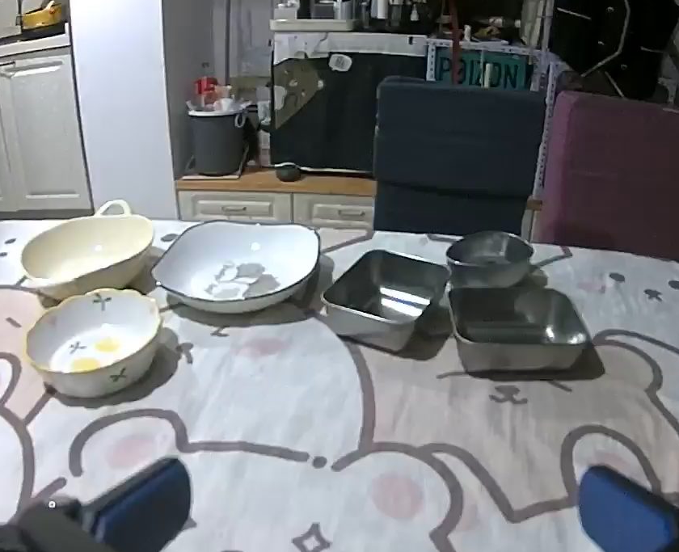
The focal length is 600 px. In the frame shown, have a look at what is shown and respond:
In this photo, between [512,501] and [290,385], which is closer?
[512,501]

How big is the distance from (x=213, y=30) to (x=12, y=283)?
2.21m

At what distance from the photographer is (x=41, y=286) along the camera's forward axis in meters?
0.65

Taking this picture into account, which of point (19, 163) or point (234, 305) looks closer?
point (234, 305)

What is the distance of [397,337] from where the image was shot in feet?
1.95

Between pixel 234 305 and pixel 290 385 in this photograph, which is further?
pixel 234 305

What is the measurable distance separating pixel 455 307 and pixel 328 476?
239 millimetres

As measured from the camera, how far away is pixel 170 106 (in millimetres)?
2396

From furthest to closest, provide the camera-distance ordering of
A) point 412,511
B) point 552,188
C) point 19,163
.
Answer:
1. point 19,163
2. point 552,188
3. point 412,511

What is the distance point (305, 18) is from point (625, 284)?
6.227 ft

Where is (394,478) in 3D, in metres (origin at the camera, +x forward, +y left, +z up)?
(0.465, -0.043, -0.163)

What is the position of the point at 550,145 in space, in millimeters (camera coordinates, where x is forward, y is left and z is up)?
(2007, -739, 473)

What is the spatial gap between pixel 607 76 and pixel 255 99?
4.789 feet

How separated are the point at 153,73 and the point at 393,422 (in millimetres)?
2180

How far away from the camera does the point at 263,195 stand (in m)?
2.50

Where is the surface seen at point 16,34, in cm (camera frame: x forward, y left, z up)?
(252.5, 162.4, 123.3)

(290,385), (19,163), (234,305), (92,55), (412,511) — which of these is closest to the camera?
(412,511)

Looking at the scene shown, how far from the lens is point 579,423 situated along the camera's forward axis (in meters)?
0.51

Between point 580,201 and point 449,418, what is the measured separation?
1705 millimetres

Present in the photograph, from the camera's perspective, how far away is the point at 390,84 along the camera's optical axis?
1.36 meters

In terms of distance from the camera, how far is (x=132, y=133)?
2.44 meters

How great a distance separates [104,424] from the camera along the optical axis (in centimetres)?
51.7

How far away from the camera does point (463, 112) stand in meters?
1.34
